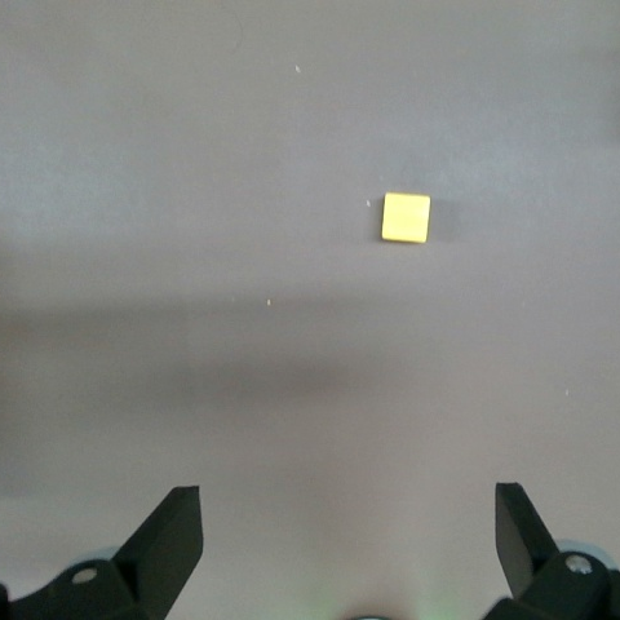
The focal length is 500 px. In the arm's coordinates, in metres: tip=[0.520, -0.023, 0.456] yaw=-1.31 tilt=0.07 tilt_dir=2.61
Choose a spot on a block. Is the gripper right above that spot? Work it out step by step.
Block: pixel (406, 216)
Spot straight below the gripper: (387, 298)
Offset right in the picture ≈ 0.022 m
Offset up in the picture ≈ 0.100 m
Picture right, in the arm's axes = (cos(yaw), sin(yaw)) = (cos(-1.31), sin(-1.31)) = (0.258, -0.966)
Picture up, in the arm's axes = (-sin(yaw), cos(yaw)) = (0.966, 0.258)
Move = offset right × picture right + offset up × picture up = 0.022 × (0.258, -0.966) + 0.100 × (0.966, 0.258) = (0.102, 0.005) m
Goal = tip + move = (0.520, -0.023) + (0.102, 0.005) = (0.622, -0.018) m
Distance to move = √(0.102² + 0.005²) = 0.102 m
Lined up (within 0.02 m)? 0.102 ≥ 0.02, so no
